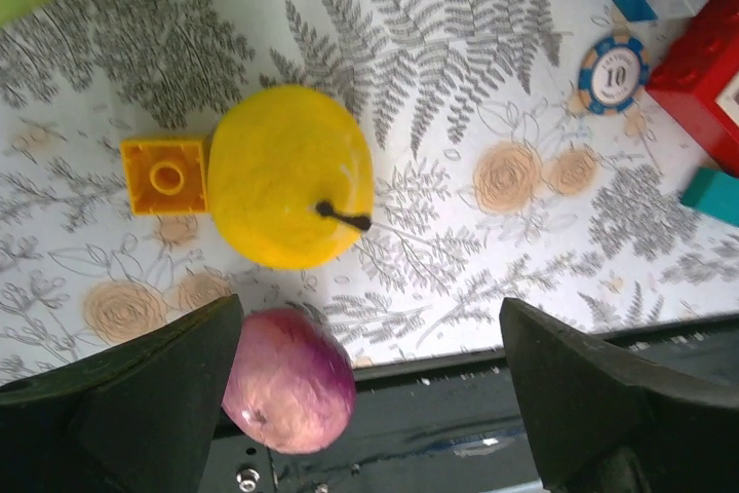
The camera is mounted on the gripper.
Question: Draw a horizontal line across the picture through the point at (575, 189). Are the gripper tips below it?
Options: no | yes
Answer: yes

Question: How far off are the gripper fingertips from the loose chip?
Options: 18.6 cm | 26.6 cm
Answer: 18.6 cm

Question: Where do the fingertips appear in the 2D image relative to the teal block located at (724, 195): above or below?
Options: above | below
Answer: below

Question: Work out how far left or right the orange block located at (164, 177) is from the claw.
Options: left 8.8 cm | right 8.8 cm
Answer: left 8.8 cm

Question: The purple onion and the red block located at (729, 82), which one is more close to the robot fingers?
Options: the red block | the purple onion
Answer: the purple onion

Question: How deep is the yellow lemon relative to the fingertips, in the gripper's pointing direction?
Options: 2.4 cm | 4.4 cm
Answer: 4.4 cm

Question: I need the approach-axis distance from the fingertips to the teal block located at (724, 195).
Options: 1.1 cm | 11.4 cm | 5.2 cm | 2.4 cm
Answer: 11.4 cm

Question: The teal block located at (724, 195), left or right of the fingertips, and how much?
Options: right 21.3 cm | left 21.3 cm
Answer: right 21.3 cm

